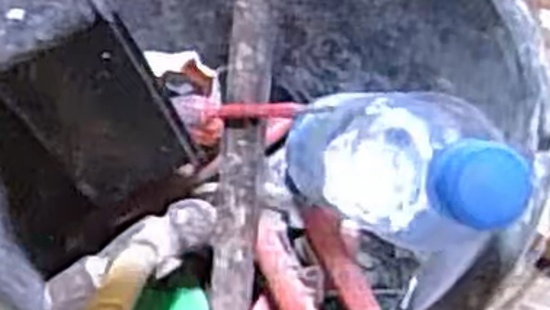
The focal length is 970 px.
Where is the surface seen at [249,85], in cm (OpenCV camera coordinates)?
(-1.3, -3.6, 49.8)

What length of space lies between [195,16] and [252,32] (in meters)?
0.066

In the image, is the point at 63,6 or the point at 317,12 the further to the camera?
the point at 317,12

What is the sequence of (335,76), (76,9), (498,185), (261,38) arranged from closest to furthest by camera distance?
1. (498,185)
2. (76,9)
3. (261,38)
4. (335,76)

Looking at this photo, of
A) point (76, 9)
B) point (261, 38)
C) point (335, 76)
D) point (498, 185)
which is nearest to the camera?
point (498, 185)

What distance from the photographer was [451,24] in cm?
47.7

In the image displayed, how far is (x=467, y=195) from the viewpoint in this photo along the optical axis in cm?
34.8

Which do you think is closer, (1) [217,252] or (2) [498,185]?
(2) [498,185]

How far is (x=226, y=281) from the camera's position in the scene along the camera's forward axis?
19.78 inches

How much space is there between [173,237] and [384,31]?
6.17 inches

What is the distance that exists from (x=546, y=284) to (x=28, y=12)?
35.2 cm

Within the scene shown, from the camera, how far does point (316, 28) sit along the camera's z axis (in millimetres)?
550

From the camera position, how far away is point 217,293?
502 mm

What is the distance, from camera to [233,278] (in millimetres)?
503

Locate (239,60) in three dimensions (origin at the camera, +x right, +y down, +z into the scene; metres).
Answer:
(-0.018, -0.048, 0.496)

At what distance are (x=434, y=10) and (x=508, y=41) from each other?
0.209 ft

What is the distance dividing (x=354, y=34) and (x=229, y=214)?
0.405 ft

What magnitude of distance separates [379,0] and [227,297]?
0.568 ft

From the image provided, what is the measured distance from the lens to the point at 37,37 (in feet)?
1.319

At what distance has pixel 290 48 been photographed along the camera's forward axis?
0.567 m

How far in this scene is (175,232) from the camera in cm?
48.8

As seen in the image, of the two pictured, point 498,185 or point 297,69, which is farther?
point 297,69

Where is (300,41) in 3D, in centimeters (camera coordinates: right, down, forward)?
(1.5, -6.5, 56.0)
